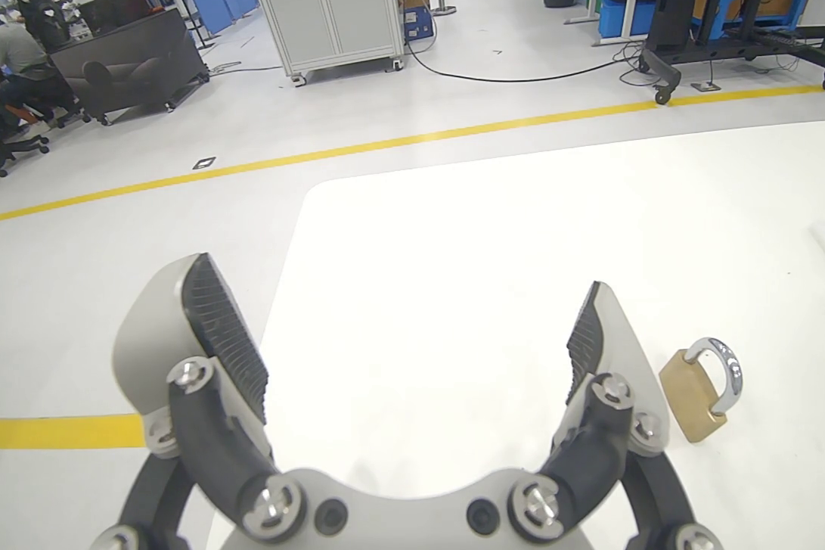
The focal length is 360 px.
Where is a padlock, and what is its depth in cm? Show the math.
Pixel: (694, 397)
Edge pixels: (684, 349), (724, 423)
Apparent size = sqrt((724 - 684)**2 + (423 - 349)**2) = 84 px
Actual size ~ 4.3 cm
Distance = focal length * actual size / apparent size = 360 * 4.3 / 84 = 18.4 cm
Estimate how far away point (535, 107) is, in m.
2.086
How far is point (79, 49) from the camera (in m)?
2.643
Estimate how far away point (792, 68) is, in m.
1.905
